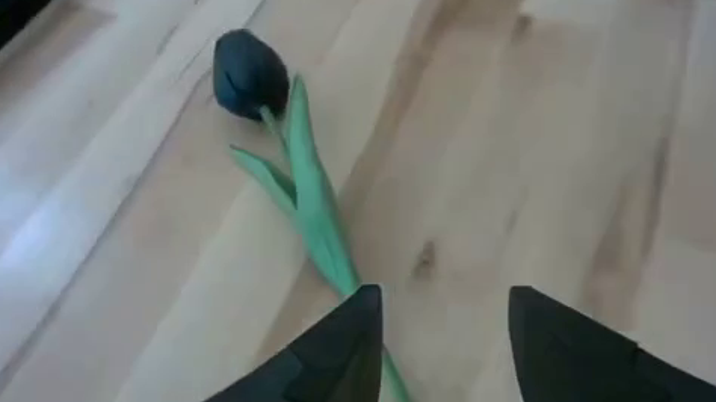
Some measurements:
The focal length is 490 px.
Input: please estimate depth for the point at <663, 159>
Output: About 0.21 m.
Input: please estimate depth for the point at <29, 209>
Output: About 0.24 m.
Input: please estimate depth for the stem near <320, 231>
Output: About 0.21 m.
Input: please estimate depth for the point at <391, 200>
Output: About 0.22 m.
